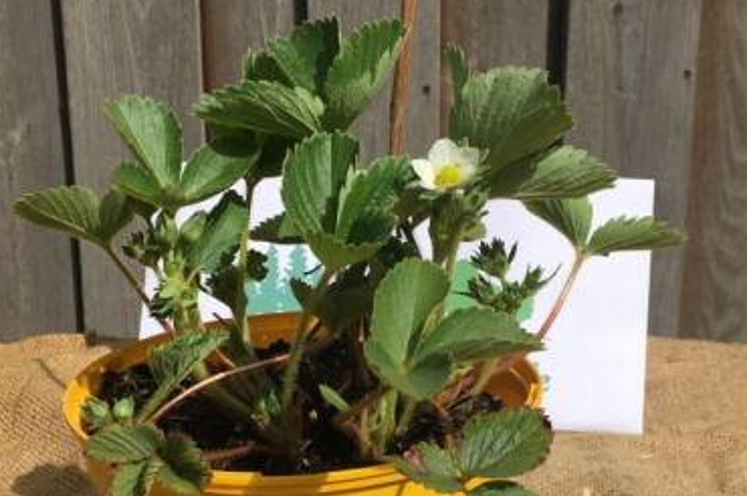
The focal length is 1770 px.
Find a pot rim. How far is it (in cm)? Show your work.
Location: (257, 478)
Opposite edges: (63, 402), (536, 406)
Apparent span = √((536 - 63)² + (406 - 402)²) = 473 px
Real span ≈ 18.5 cm
Distance from the camera = focal length × real span / apparent span = 1770 × 18.5 / 473 = 69.2 cm
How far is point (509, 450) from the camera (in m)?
0.66
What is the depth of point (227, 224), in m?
0.74
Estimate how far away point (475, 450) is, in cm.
66.5
